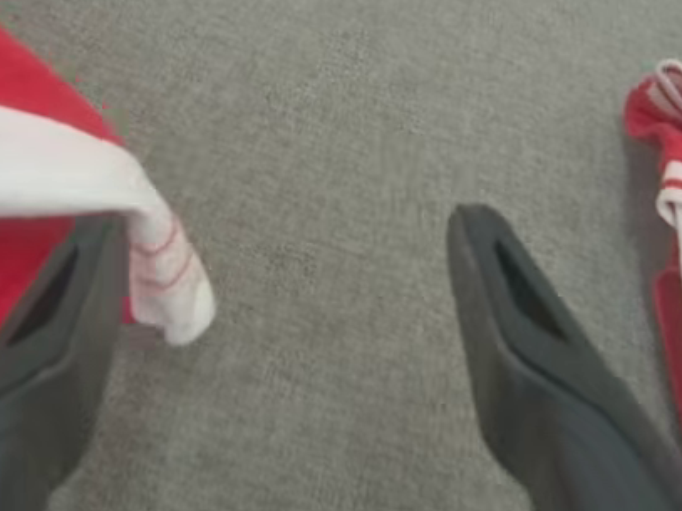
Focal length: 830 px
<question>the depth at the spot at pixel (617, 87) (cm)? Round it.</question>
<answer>25 cm</answer>
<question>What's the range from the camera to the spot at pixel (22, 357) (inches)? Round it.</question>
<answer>3 in</answer>
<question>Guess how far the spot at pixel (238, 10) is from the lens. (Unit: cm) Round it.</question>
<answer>23 cm</answer>
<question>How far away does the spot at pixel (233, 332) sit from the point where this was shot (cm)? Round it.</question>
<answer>17 cm</answer>
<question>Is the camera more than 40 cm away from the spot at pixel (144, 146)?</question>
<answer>no</answer>
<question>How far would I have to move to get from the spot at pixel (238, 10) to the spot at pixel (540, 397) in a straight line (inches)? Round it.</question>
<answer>7 in</answer>
